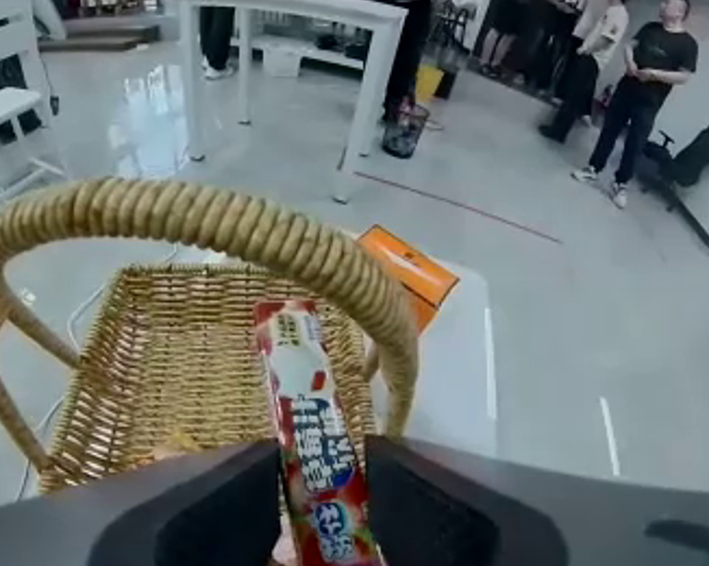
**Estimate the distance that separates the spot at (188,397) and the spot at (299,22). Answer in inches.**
Roughly 155.6 inches.

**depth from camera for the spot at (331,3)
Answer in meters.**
Close to 0.845 meters.

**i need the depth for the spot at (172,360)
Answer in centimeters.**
I'd estimate 18.2 centimeters.

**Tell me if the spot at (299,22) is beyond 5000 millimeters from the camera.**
Nope.

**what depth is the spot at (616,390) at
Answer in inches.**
It's roughly 43.3 inches from the lens.

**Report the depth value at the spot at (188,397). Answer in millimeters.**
The depth is 172 millimeters.

